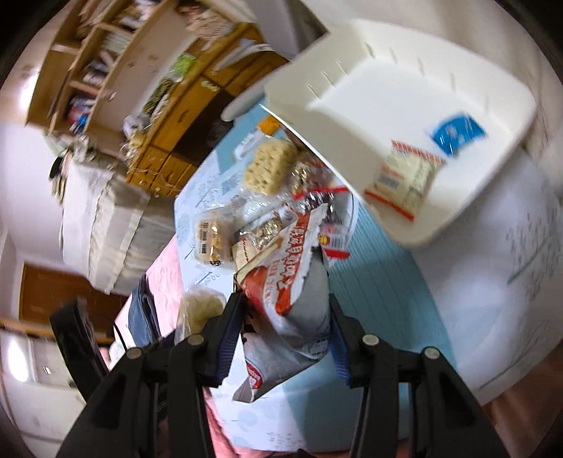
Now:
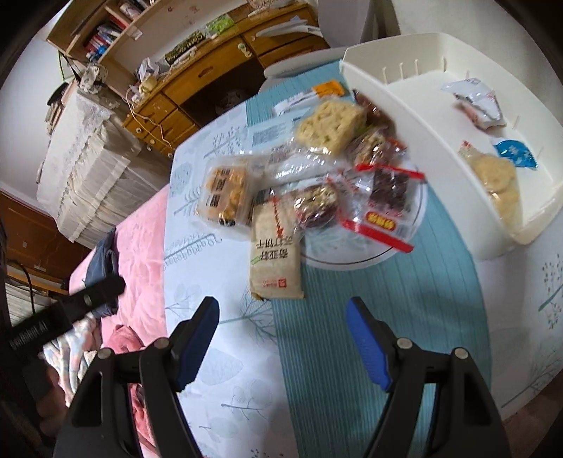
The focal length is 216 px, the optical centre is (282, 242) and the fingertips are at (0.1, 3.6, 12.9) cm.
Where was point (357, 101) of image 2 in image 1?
[286, 134]
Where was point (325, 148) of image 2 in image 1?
[263, 191]
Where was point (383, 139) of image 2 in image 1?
[307, 168]
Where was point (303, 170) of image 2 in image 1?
[259, 209]
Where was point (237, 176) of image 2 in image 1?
[213, 227]
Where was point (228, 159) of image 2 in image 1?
[205, 213]
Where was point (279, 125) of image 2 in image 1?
[237, 173]
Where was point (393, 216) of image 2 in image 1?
[326, 232]
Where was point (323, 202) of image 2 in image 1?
[270, 235]
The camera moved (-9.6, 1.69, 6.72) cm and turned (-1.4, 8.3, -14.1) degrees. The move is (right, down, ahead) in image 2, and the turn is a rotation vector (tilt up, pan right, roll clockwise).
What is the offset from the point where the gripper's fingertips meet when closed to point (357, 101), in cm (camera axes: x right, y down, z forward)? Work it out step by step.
Match in image 1: (286, 134)
Lens distortion: too large to triangulate
Depth ~ 23.0 cm
Right of the camera ~ 10.0 cm
Down from the camera ~ -18.7 cm
From the fingertips = (right, down, depth) - fingertips = (10.0, -18.7, 23.0) - (0.1, 3.6, 12.9) = (9.9, -22.3, 10.1) cm
Between the fingers? no
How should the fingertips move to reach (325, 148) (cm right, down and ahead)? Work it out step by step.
Match in image 1: (263, 191)
Lens distortion: small
Without the rotation = (263, 191) rotated by (1.4, -8.3, 14.1) degrees = (245, 177)
Parallax in x = 245 - 325 = -80 px
Pixels from centre = 245 - 282 = -37 px
Depth = (focal length * move right - pixels from centre * move ahead) / parallax = (216 * (-9.6) - (-37) * 6.72) / (-80) = (-2073.6 - (-248.64)) / (-80) = -1824.96 / (-80) = 22.8 cm
Right of the camera ~ 5.0 cm
Down from the camera ~ -10.9 cm
From the fingertips = (right, down, depth) - fingertips = (5.0, -10.9, 22.8) - (0.1, 3.6, 12.9) = (4.9, -14.5, 9.9) cm
Between the fingers? no
